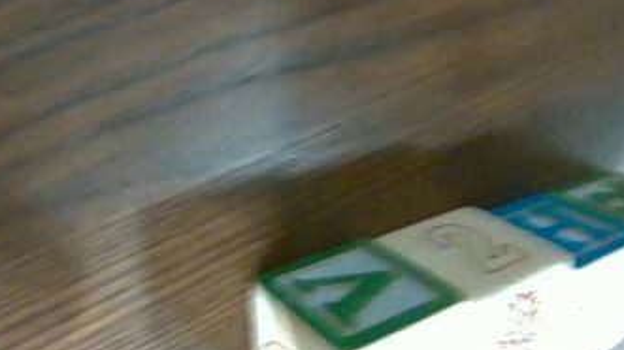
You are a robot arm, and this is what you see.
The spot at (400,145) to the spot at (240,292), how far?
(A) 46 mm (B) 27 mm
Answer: (A)
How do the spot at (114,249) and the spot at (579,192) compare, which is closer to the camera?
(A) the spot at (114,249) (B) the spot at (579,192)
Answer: (A)
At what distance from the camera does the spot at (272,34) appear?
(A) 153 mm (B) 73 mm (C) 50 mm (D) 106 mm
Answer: (D)
